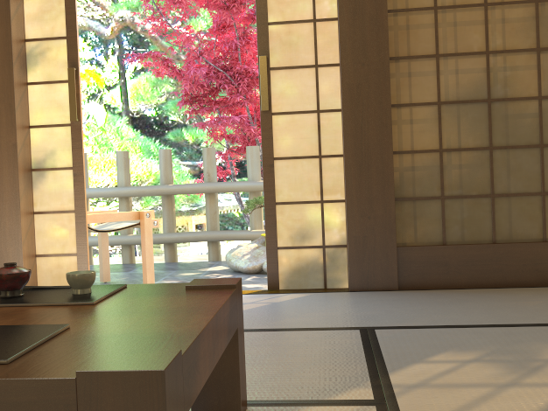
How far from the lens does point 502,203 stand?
13.6ft

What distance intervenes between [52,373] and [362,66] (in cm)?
321

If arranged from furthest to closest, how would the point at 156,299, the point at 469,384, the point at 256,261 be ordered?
the point at 256,261 > the point at 469,384 > the point at 156,299

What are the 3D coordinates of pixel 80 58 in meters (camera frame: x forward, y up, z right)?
(10.16, 1.96, -2.56)

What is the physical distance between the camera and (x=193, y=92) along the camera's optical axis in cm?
743

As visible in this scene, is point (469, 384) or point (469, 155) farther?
point (469, 155)

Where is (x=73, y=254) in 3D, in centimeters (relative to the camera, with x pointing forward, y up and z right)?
(442, -28, -115)

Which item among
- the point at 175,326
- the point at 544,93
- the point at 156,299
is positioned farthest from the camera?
the point at 544,93

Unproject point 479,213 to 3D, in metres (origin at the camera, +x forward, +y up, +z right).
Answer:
(4.16, -0.04, 1.08)

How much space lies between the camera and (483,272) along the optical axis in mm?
4121

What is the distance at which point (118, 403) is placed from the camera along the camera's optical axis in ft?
3.59

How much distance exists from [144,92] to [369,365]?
27.4 feet

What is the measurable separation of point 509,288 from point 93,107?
7.36m

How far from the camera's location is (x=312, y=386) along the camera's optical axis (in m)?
2.28

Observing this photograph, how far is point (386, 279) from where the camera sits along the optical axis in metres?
4.11

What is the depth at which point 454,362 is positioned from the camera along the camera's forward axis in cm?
252

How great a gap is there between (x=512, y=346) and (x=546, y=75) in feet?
6.26

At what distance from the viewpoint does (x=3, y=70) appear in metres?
4.21

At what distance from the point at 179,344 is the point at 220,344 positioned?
345 millimetres

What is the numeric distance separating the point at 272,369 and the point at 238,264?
11.4 ft

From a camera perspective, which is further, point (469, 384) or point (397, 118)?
point (397, 118)

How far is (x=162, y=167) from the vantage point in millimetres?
6974

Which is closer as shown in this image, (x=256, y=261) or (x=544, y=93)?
(x=544, y=93)
